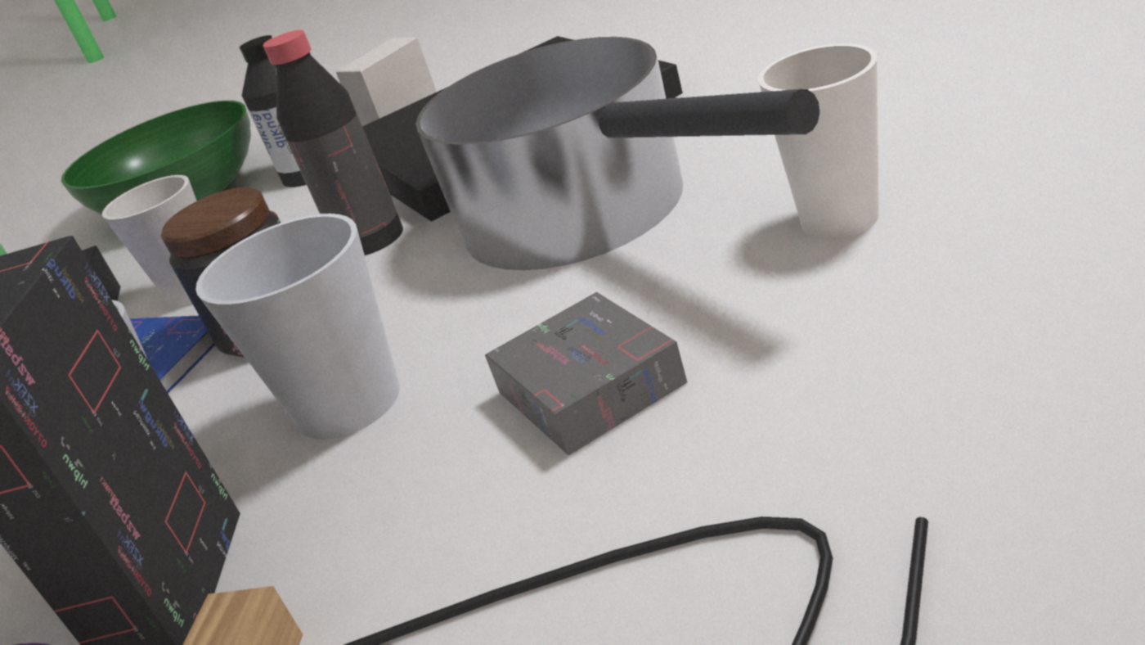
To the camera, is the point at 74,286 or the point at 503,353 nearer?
the point at 74,286

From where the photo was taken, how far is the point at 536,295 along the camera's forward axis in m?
0.66

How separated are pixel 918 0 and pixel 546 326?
54.7 cm

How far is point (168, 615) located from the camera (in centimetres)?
45.5

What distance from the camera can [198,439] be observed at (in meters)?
0.62

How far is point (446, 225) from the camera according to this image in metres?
0.78

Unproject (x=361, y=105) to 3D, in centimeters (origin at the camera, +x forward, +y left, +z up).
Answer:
(97.7, 20.1, 20.6)

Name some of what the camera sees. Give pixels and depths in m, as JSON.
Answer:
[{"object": "bowl", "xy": [163, 149], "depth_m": 1.047}, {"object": "bottle", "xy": [330, 142], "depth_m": 0.731}]

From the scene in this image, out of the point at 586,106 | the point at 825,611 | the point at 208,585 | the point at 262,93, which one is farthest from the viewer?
the point at 262,93

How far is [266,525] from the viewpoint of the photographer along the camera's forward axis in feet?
1.75

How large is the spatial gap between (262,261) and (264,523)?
0.503ft

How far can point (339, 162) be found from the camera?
2.426ft

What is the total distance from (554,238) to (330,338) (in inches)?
7.11

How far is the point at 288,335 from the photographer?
53.4 cm

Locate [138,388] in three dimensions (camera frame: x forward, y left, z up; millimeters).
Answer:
(479, 202, -31)

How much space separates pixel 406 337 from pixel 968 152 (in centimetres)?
37.8

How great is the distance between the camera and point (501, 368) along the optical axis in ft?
1.79

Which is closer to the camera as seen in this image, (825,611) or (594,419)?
(825,611)
